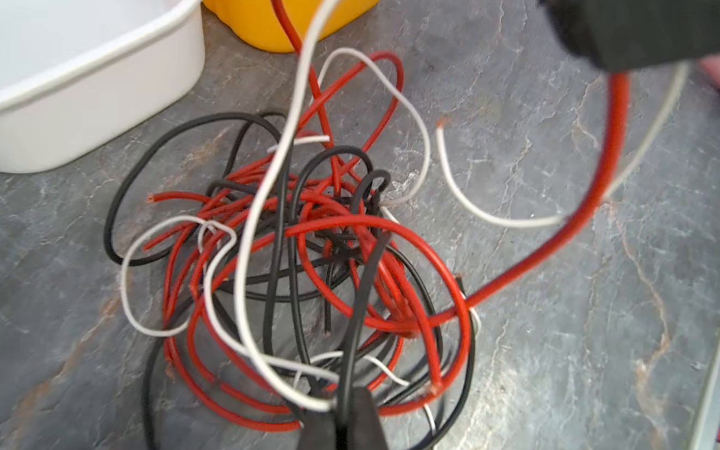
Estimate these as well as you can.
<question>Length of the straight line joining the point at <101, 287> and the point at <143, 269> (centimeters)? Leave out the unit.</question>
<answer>2.0</answer>
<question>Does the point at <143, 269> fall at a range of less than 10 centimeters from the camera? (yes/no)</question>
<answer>no</answer>
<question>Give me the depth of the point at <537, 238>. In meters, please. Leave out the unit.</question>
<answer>0.242</answer>
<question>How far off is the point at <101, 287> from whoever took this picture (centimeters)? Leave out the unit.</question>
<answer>17.7</answer>
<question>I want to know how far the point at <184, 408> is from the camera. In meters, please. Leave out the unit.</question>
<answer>0.166</answer>
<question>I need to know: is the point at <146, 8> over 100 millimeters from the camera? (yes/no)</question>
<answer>yes</answer>
